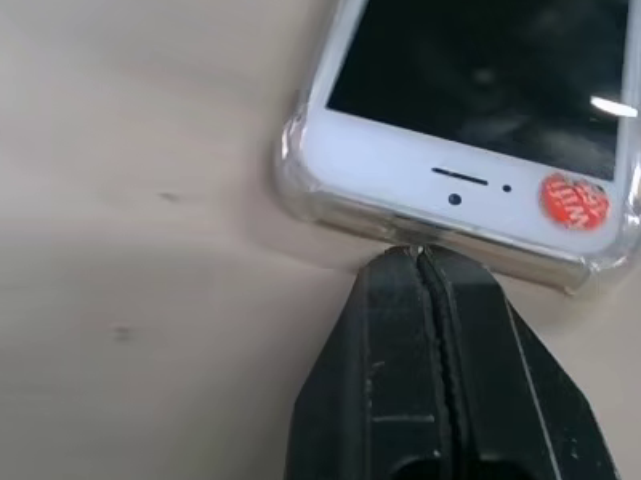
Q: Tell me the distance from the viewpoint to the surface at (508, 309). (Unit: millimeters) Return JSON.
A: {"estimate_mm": 73}
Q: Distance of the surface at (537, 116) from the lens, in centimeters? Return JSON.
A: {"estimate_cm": 10.6}
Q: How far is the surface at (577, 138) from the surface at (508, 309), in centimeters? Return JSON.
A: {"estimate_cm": 4.5}
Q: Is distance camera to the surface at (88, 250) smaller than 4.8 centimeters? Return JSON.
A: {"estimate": false}
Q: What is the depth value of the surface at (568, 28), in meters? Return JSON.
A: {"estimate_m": 0.114}
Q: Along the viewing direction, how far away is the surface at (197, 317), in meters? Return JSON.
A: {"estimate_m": 0.096}
